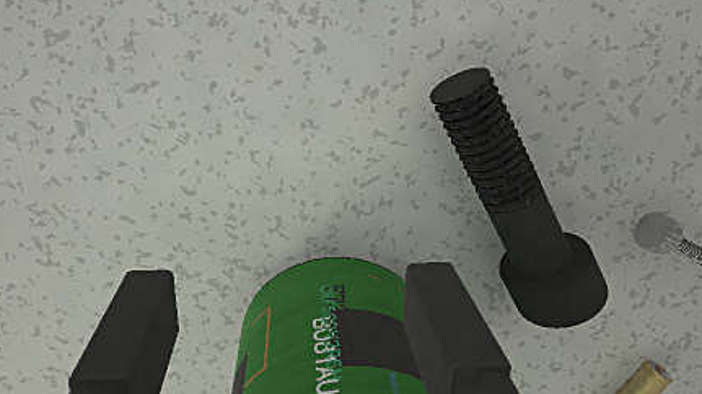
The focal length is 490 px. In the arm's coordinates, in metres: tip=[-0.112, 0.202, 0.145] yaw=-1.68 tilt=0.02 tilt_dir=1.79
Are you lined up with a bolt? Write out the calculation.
Bolt: at (518, 207)
Going straight down, the gripper lands at: (293, 160)
Offset right in the picture ≈ 0.070 m
Offset up in the picture ≈ -0.006 m
Picture right, in the arm's axes = (cos(yaw), sin(yaw)) = (cos(-1.68), sin(-1.68)) = (-0.109, -0.994)
Picture up, in the arm's axes = (-sin(yaw), cos(yaw)) = (0.994, -0.109)
Move = offset right × picture right + offset up × picture up = 0.070 × (-0.109, -0.994) + (-0.006) × (0.994, -0.109) = (-0.014, -0.069) m
Target = tip + move = (-0.112, 0.202) + (-0.014, -0.069) = (-0.126, 0.133) m
Distance to move = √((-0.014)² + (-0.069)²) = 0.070 m
Lined up (within 0.02 m)? 0.070 ≥ 0.02, so no
